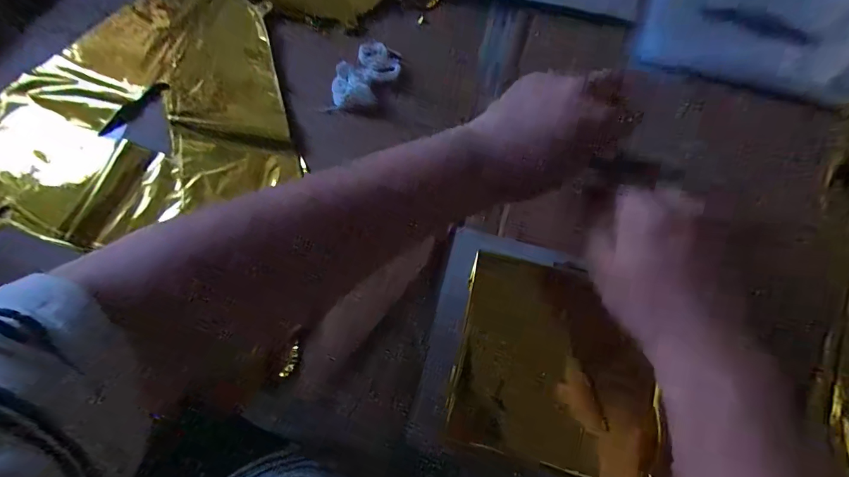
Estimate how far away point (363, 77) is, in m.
0.36
